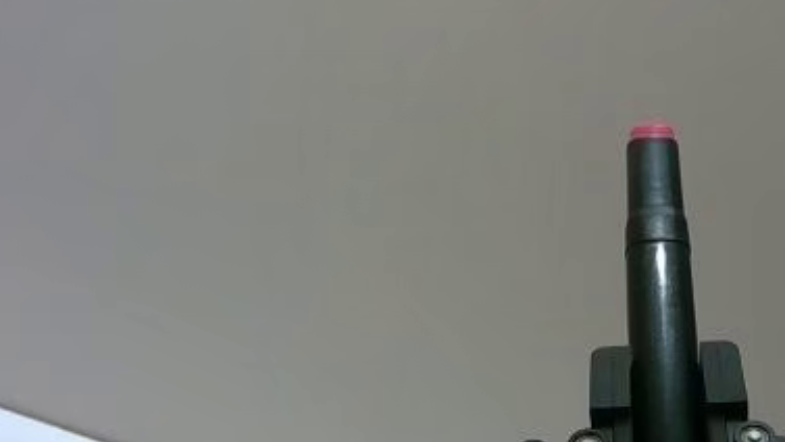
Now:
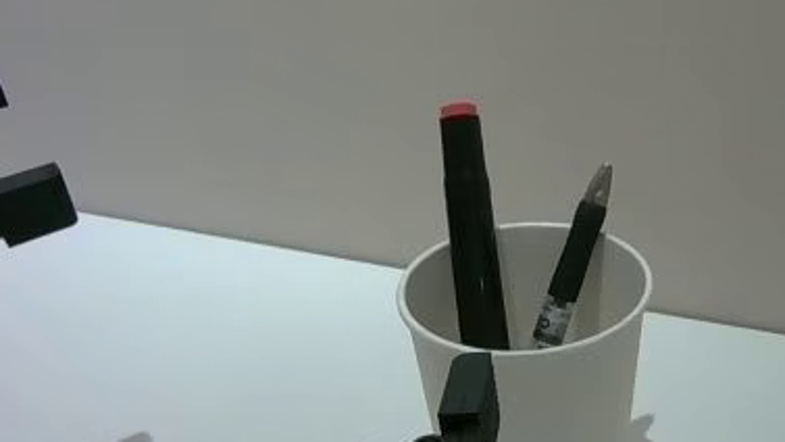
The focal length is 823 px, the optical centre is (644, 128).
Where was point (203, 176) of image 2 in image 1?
[59, 341]
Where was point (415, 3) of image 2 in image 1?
[393, 189]
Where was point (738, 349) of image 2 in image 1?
out of view
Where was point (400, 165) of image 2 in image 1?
[325, 377]
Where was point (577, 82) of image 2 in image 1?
[572, 320]
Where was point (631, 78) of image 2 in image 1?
hidden
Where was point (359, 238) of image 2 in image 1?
out of view
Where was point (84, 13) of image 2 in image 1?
out of view
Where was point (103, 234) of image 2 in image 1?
out of view
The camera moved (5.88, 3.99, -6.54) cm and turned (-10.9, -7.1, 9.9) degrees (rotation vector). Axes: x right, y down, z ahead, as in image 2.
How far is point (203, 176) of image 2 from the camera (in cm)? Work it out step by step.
In image 1: (59, 341)
Lens distortion: too large to triangulate
Depth: about 53.7 cm
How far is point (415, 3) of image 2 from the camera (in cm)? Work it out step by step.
In image 1: (393, 189)
Lens distortion: small
With the camera's turn undone = (393, 189) rotated by (10.9, 7.1, -9.9) degrees = (501, 66)
Disparity in x = 501 - 415 = 86 px
Pixels from centre = 501 - 644 = -143 px
Depth = (focal length * move right - pixels from centre * move ahead) / disparity = (823 * 5.88 - (-143) * (-6.54)) / 86 = (4839.24 - 935.22) / 86 = 3904.02 / 86 = 45.4 cm
